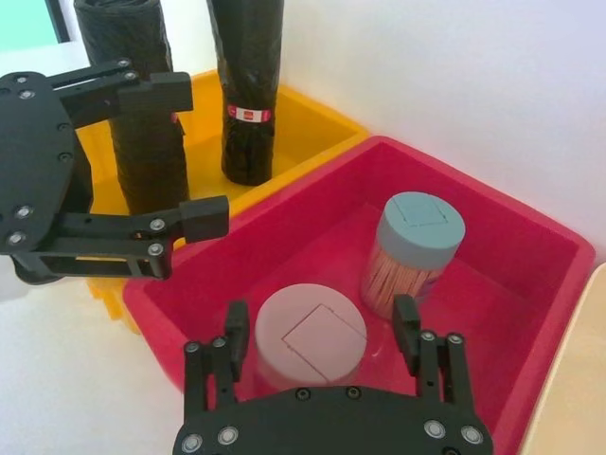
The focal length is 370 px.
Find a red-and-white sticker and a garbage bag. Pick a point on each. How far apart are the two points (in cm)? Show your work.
Red-and-white sticker: pixel (249, 116), depth ≈ 29.6 cm
Garbage bag: pixel (118, 28), depth ≈ 19.4 cm
Gap across the image ≈ 5.6 cm
Depth gap = 29.6 - 19.4 = 10.2 cm
Straight-line distance = √(gap across the image² + depth gap²) = √(5.6² + 10.2²) = 11.6 cm
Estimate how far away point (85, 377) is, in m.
0.22
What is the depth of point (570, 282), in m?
0.22
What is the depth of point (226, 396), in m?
0.11
